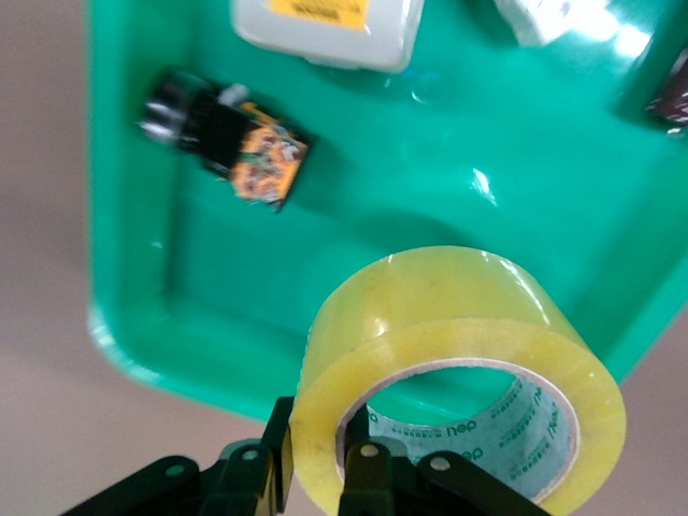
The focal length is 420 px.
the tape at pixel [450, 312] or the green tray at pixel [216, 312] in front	the tape
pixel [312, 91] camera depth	183 millimetres
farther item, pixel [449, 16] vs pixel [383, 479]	pixel [449, 16]
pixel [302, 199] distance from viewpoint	207 millimetres
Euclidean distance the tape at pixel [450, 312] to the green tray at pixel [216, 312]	168 millimetres
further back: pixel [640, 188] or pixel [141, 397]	pixel [141, 397]
